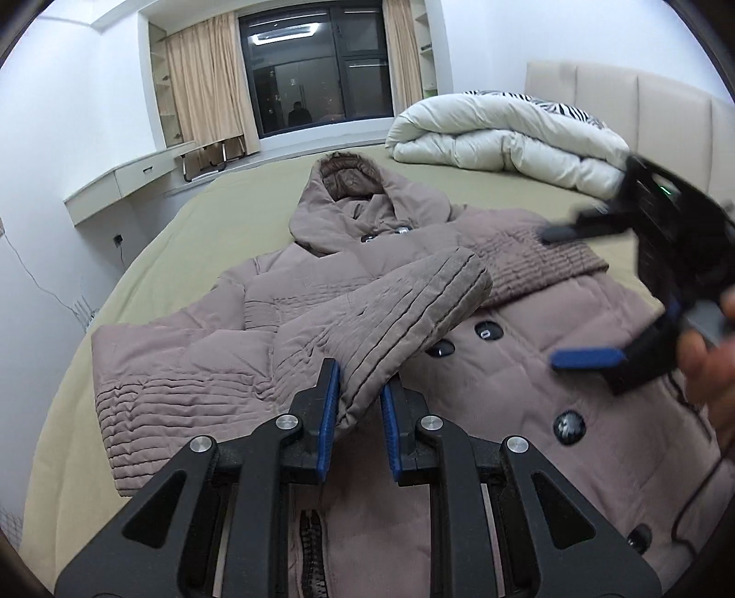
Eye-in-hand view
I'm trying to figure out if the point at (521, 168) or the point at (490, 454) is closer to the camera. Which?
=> The point at (490, 454)
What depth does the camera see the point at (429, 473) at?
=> About 6.2 centimeters
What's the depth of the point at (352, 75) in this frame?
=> About 224.6 centimeters
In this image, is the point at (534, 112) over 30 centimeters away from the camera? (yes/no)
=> Yes
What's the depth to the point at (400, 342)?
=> About 9.8 centimeters
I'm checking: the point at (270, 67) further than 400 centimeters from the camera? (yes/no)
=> No
